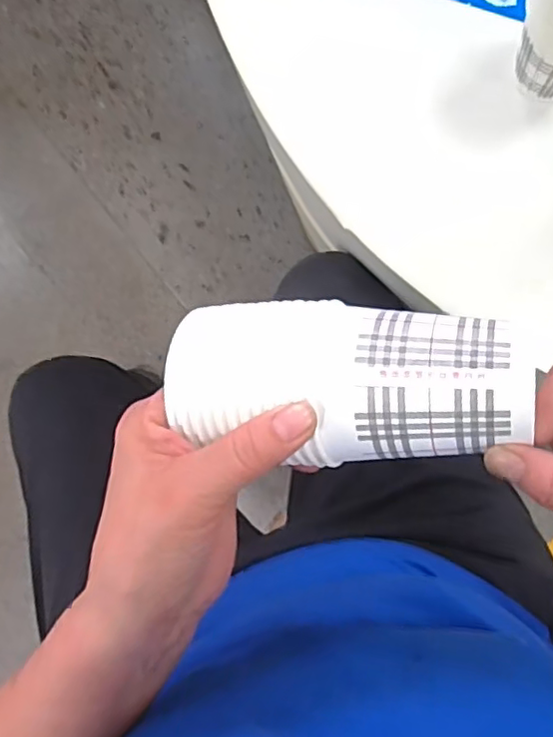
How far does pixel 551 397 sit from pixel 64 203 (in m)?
1.07

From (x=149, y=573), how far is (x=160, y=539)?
0.047ft

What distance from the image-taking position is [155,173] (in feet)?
3.65

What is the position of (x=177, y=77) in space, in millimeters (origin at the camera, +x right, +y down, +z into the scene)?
(-165, -499, 1051)

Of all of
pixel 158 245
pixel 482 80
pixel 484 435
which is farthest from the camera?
pixel 158 245

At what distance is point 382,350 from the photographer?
0.772 feet

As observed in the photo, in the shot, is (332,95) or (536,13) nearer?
(536,13)

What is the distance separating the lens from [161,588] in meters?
0.24

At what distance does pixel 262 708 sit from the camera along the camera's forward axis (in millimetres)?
276

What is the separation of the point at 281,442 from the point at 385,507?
28.0cm

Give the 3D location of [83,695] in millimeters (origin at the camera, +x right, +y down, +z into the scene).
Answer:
(-81, 140, 273)

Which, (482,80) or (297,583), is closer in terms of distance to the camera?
(297,583)

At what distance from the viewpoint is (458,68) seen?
485mm

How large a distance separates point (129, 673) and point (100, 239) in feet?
3.12

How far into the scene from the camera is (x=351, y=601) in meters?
0.37

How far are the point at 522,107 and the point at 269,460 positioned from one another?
0.40 m

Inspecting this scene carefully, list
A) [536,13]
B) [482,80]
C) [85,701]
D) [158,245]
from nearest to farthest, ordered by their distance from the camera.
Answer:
[85,701], [536,13], [482,80], [158,245]

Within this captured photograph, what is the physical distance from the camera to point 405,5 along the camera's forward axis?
0.49m

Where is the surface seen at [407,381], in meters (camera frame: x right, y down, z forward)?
(0.052, 0.005, 0.229)

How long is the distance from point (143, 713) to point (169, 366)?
0.573 ft

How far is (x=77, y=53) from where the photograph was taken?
1.12 meters

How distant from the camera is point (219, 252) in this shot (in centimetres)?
106.1

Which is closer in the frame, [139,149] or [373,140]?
[373,140]
